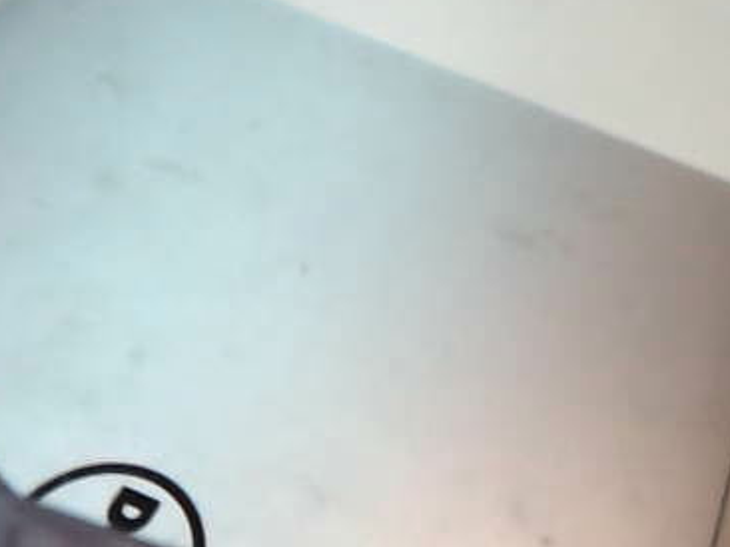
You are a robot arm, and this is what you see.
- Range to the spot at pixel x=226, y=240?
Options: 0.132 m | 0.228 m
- 0.228 m
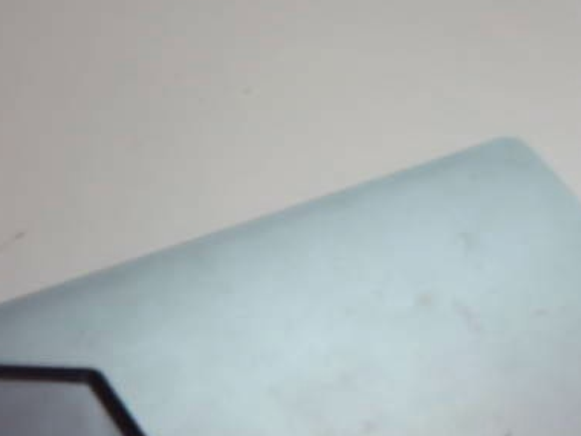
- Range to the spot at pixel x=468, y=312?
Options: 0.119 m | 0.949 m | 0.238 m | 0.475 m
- 0.238 m
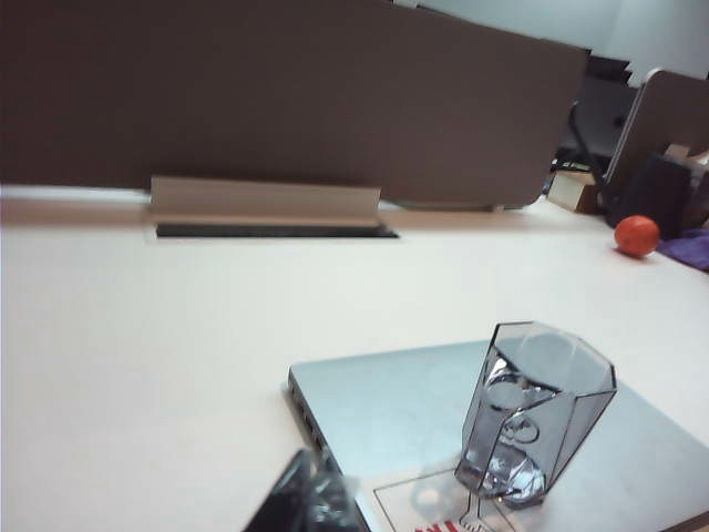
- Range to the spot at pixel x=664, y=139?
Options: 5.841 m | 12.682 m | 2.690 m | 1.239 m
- 1.239 m
